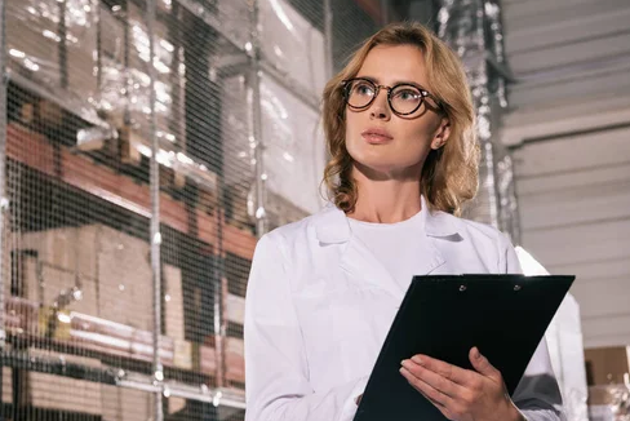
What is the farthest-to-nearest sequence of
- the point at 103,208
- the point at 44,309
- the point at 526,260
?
the point at 103,208, the point at 44,309, the point at 526,260

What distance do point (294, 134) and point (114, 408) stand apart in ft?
7.39

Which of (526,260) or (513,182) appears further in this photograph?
(513,182)

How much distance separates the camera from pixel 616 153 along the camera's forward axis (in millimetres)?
7283

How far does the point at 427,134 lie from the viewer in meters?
1.81

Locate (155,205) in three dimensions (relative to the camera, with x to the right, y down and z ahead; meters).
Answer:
(-0.73, -0.02, 4.45)

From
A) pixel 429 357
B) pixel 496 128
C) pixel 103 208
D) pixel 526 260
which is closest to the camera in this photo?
pixel 429 357

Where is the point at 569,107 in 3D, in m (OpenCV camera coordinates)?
(1.90, -0.76, 7.30)

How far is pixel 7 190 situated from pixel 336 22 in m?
3.63

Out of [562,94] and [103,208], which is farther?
[562,94]

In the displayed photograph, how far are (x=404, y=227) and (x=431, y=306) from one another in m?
0.44

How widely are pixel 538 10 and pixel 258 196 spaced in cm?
356

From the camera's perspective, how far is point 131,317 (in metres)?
4.29

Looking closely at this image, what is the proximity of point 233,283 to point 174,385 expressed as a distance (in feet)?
3.17

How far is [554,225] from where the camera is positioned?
7396 millimetres

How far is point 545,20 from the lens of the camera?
7729 mm

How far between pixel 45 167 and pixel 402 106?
2.47 metres

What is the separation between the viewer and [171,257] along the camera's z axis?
474 centimetres

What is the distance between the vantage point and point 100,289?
4.10m

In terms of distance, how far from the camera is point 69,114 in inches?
167

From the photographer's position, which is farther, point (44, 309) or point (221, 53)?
point (221, 53)

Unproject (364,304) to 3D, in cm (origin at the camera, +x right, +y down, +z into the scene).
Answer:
(8, 15, 155)

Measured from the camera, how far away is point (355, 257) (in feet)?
5.23
